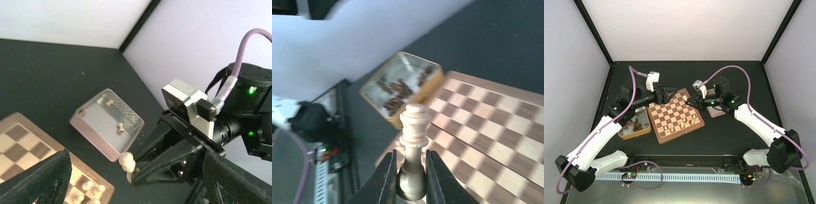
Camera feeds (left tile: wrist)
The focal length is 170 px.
(1) Where along the depth axis is the silver tray @ column 94, row 136, counting from the camera?
Options: 441 mm | 247 mm | 138 mm
Solution: 441 mm
(2) For alignment with the silver tray @ column 94, row 136, would you move the gripper left or right?
Options: right | left
Solution: left
